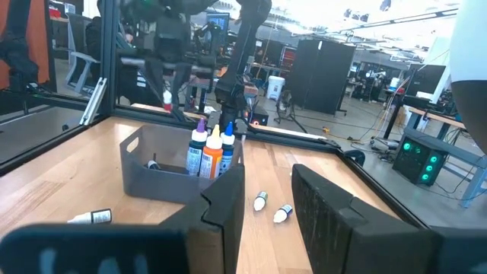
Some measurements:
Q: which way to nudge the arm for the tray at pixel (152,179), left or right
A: Horizontally, the tray at pixel (152,179) is offset from the gripper to the left.
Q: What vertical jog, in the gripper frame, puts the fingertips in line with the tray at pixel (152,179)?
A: The gripper's vertical error to the tray at pixel (152,179), expressed in its own frame, is 127 mm down.
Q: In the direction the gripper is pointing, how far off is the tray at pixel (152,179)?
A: The tray at pixel (152,179) lies ahead of the gripper tips, along the gripper axis, by 214 mm.
